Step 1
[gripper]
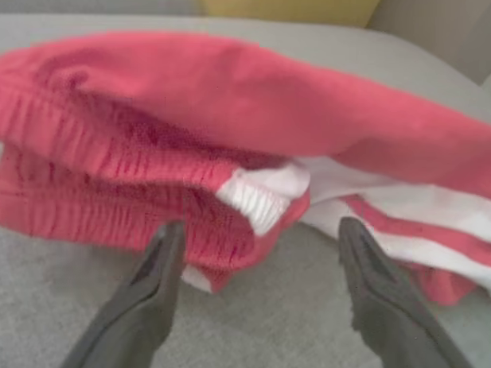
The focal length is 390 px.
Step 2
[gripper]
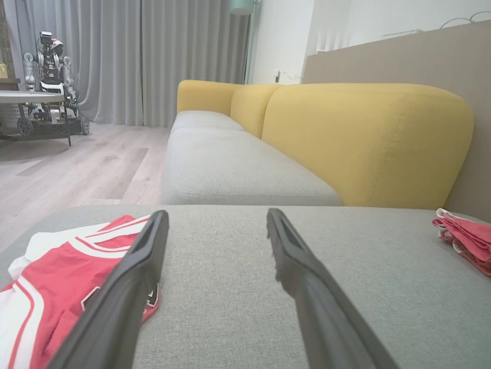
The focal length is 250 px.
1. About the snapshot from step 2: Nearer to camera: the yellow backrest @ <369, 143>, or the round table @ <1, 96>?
the yellow backrest
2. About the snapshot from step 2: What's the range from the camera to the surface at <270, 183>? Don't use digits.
seventy-nine centimetres
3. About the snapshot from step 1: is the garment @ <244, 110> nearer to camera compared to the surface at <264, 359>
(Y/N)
Y
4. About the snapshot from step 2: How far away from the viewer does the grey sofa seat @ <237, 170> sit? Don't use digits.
eighty-four centimetres
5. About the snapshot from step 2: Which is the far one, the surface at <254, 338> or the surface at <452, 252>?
the surface at <452, 252>
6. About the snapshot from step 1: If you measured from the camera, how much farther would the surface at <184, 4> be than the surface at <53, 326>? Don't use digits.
forty-one centimetres
